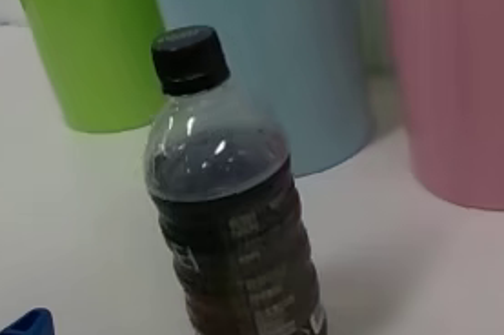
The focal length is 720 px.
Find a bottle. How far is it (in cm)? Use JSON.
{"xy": [224, 193], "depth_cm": 31.2}
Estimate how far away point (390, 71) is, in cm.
70.2
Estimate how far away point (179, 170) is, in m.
0.314
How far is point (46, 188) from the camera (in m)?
0.606
